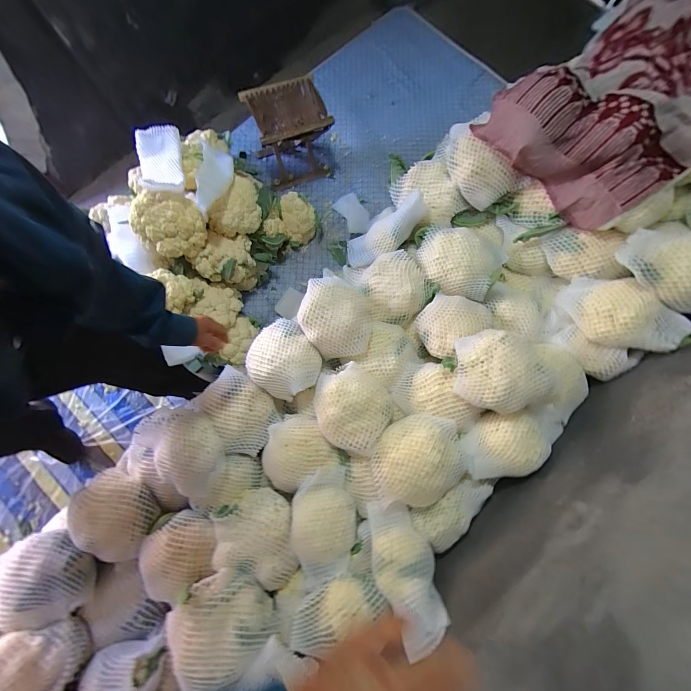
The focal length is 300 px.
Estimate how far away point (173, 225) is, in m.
0.78
